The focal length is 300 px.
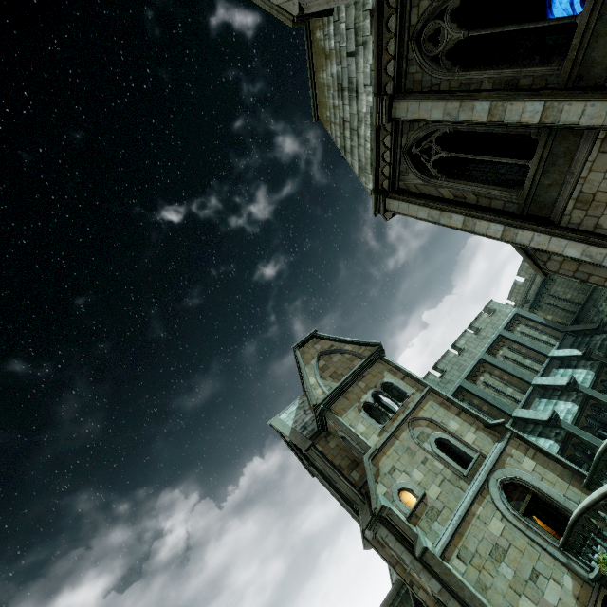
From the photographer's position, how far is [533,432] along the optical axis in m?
18.1

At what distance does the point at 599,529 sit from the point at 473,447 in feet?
18.7

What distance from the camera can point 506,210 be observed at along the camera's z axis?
33.0 feet

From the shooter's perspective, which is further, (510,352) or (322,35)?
(510,352)

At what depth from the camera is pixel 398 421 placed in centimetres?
1753

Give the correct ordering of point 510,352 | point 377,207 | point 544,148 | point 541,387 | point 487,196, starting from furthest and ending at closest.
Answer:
point 510,352 → point 541,387 → point 377,207 → point 487,196 → point 544,148

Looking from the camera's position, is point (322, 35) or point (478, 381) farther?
point (478, 381)

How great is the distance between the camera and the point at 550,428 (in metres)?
17.7

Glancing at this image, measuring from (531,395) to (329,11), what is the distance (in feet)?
78.8

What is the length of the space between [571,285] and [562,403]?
42.8ft

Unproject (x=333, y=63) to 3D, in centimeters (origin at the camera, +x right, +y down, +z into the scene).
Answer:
(130, -1043, 1317)

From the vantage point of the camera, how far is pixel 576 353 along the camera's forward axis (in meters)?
20.8

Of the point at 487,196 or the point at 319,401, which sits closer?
the point at 487,196

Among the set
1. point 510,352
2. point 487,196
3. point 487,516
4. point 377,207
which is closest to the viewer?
point 487,196

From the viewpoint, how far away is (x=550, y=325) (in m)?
24.1

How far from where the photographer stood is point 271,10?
11.0 m

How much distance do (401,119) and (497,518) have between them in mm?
17095

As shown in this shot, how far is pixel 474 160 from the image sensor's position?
563 inches

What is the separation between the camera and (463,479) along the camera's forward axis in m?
15.1

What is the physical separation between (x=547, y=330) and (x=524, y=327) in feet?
5.26

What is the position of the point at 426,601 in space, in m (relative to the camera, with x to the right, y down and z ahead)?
(6.54, 15.88, 16.16)

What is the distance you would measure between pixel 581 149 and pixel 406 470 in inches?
591

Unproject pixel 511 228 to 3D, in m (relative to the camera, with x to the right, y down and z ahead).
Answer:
(6.55, -2.37, 9.55)
